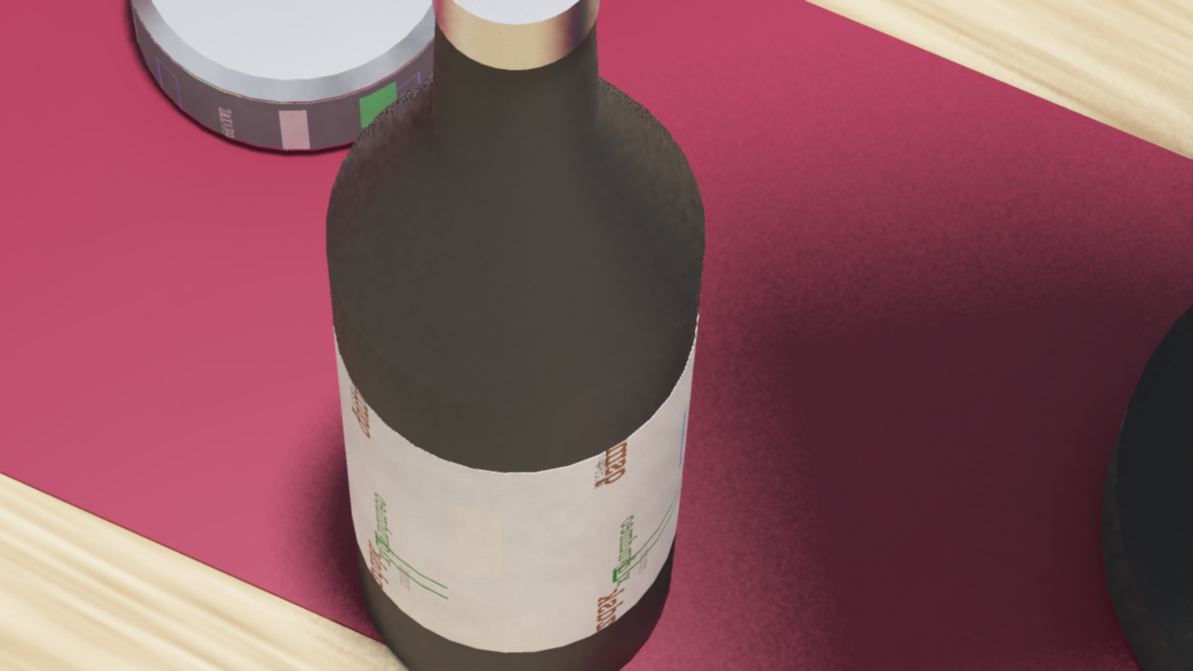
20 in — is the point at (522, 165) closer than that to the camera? no
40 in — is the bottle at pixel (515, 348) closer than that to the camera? yes
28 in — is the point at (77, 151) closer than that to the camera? no
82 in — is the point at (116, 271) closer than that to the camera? yes
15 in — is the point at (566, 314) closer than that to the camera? no
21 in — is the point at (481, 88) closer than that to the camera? no
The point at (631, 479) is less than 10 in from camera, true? no
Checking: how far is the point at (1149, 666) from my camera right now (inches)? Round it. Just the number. 38
